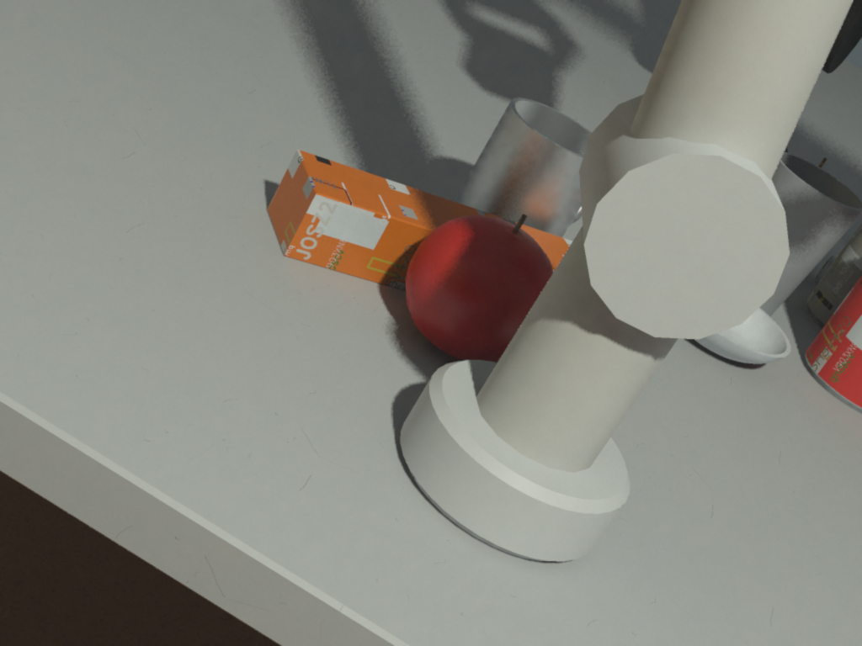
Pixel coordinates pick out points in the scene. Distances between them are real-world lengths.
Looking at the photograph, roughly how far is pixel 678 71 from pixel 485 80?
629mm

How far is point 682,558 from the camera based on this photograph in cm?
64.0

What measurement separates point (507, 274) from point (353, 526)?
170 mm

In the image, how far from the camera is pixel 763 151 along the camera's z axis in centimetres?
51.3

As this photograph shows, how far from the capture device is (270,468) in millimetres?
541

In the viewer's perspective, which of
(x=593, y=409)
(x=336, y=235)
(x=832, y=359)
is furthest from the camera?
(x=832, y=359)

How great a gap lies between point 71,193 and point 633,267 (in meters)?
0.27

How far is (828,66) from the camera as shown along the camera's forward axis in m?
1.22

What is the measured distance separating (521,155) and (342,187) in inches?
5.03

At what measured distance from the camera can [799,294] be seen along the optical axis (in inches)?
41.75

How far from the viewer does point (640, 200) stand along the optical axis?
0.51m

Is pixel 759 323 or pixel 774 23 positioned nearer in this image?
pixel 774 23

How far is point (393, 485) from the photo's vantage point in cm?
57.3

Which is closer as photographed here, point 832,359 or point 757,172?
point 757,172

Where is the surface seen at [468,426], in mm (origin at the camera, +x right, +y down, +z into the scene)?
(15, 42, 569)

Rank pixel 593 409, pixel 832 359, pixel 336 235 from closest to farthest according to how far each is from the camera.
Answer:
pixel 593 409, pixel 336 235, pixel 832 359

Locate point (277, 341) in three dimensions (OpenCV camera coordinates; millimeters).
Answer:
(-68, 8, 624)

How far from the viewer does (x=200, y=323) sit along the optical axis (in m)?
0.61

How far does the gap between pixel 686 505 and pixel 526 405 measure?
0.16m

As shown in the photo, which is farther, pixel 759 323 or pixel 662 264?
pixel 759 323

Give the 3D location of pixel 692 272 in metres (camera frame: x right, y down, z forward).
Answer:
(0.096, -0.019, 0.518)

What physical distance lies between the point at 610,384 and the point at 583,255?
0.174 ft

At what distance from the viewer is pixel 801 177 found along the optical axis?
3.193ft
